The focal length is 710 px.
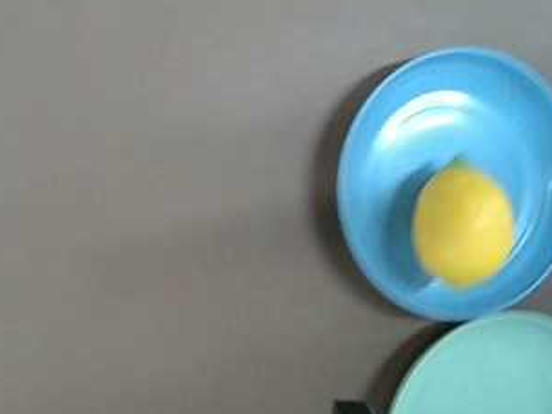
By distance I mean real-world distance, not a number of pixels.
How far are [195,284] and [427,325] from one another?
186 mm

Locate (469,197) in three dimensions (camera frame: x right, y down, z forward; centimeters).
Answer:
(12.8, -0.8, 49.8)

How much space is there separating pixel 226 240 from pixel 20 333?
0.508 feet

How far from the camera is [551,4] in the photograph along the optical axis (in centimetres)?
58.1

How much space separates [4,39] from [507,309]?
0.43 m

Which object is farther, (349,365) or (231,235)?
(349,365)

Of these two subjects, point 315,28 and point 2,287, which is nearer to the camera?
point 2,287

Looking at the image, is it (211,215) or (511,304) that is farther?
(511,304)

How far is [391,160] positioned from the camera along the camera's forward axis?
1.752ft

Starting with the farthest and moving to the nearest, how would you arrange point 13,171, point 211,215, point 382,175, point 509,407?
1. point 509,407
2. point 382,175
3. point 211,215
4. point 13,171

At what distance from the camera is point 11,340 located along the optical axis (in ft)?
1.50

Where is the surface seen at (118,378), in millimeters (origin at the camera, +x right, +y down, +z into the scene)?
(-109, 119, 484)

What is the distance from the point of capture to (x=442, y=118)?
1.795 feet

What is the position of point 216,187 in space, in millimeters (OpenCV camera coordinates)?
(-43, -14, 498)

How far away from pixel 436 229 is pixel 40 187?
0.27m

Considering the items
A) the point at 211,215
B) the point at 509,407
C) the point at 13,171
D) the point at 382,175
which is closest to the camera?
the point at 13,171

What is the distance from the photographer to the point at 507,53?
0.57 meters

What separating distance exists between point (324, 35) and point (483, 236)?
178 millimetres

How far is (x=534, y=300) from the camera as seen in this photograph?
1.951 feet

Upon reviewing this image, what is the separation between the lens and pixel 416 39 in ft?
1.78

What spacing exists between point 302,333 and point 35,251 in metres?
0.20

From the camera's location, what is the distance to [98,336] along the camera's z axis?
1.564ft

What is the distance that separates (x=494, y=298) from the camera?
0.56 m
